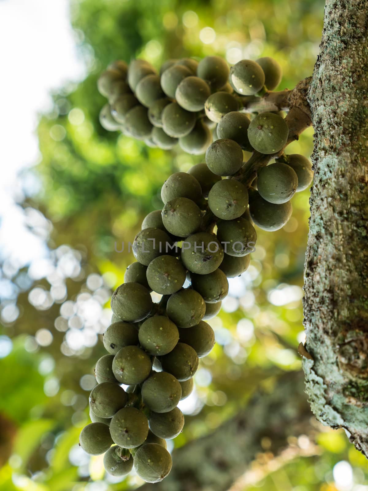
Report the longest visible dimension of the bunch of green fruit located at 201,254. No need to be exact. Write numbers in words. Twenty-six centimetres.
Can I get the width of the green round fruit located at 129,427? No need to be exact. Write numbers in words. Two centimetres.
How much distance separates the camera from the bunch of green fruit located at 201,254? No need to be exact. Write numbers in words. Thirty-seven centimetres.
